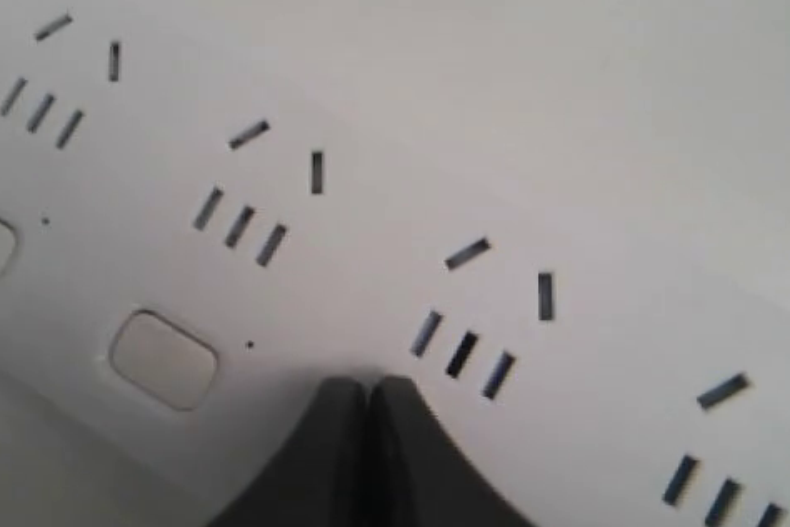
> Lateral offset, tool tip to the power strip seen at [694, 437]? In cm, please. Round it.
Right: 5 cm.
